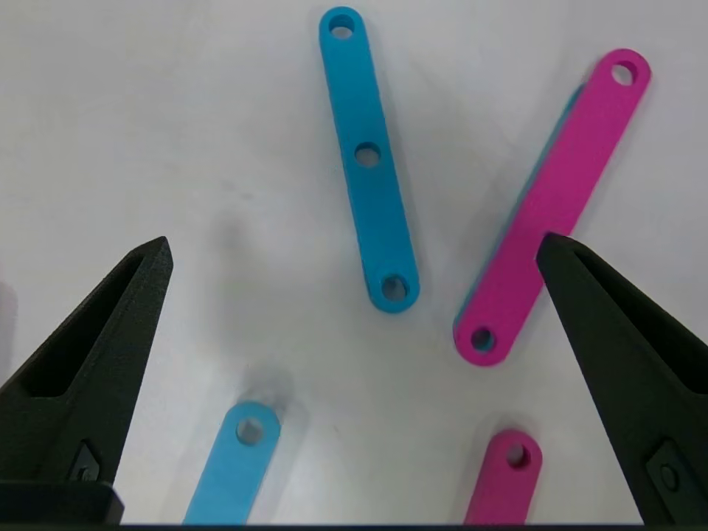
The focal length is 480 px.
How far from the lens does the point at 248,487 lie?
6.23 inches

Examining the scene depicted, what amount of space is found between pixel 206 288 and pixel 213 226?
0.077 feet

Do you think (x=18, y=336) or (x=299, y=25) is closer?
(x=18, y=336)

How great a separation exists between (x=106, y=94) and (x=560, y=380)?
0.665ft

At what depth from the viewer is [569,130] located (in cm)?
17.9

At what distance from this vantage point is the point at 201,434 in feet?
0.554

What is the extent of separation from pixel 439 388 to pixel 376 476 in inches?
1.55

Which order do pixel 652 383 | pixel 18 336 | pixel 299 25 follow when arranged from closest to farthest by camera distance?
pixel 652 383 → pixel 18 336 → pixel 299 25

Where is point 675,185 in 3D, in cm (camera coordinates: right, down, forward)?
(12.4, -3.1, 19.5)

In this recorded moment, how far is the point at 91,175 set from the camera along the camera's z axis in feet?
0.573

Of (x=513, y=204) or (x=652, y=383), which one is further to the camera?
(x=513, y=204)

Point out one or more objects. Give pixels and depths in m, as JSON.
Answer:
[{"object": "blue spare bar", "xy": [367, 158], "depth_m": 0.183}]

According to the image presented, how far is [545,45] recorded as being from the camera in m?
0.196

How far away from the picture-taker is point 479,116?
0.191 m

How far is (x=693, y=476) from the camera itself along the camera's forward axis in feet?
0.253

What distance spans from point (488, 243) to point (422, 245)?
0.082ft

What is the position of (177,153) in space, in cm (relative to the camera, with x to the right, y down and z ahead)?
(-6.7, -4.3, 17.9)

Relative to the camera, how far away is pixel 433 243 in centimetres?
18.4
